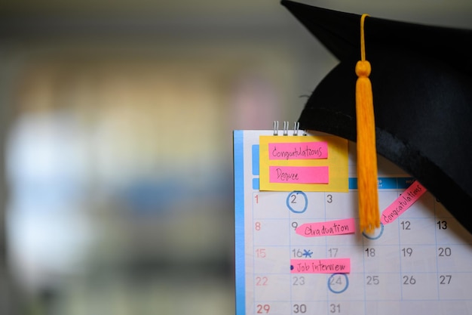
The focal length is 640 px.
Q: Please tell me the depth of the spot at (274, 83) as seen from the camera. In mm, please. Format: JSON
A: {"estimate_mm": 701}
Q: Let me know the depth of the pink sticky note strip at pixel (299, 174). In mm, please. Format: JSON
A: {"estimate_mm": 548}
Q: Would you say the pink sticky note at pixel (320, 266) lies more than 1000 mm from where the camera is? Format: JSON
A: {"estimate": false}
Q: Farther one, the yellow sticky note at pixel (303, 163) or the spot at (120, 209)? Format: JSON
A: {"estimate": "spot at (120, 209)"}
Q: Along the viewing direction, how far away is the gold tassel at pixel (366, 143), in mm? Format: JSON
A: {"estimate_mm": 499}
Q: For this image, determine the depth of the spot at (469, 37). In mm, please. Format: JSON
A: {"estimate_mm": 464}
